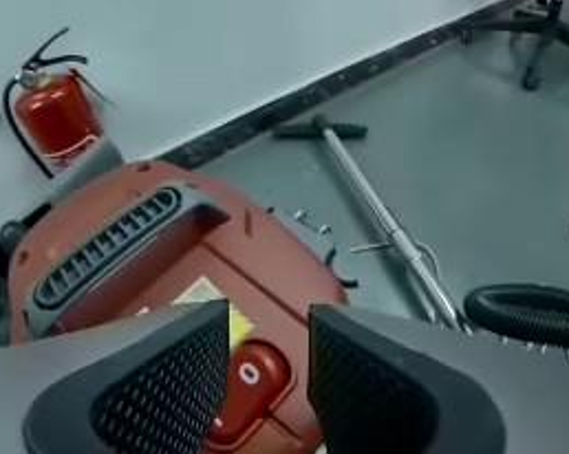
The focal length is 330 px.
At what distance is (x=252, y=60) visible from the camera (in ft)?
2.518

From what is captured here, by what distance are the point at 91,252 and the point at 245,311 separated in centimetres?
9.6

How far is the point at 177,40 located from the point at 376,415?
74.9cm

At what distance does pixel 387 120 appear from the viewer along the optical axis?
3.102ft

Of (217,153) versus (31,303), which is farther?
(217,153)

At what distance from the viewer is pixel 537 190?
0.731 meters

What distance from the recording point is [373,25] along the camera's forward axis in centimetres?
91.8

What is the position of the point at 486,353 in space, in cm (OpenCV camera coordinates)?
(4.7, 3.1, 7.3)

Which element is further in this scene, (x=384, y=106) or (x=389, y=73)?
(x=389, y=73)

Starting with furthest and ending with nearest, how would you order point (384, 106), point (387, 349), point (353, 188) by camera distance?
point (384, 106) > point (353, 188) > point (387, 349)

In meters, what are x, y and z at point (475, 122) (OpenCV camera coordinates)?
(0.582, -0.290, 0.900)

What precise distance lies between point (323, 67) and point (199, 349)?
974 millimetres

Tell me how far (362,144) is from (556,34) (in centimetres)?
97.1

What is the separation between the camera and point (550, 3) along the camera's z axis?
2.964 feet

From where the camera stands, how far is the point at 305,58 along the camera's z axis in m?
0.858

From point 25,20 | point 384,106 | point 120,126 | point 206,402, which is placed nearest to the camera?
point 206,402

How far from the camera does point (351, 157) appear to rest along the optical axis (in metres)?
0.866

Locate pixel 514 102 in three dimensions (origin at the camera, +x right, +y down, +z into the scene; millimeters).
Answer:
(775, -372, 936)

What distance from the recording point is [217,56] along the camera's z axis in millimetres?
705

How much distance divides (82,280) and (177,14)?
640 mm

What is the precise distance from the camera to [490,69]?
41.90 inches

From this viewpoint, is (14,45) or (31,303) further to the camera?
(14,45)

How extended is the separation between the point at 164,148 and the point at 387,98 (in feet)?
2.350
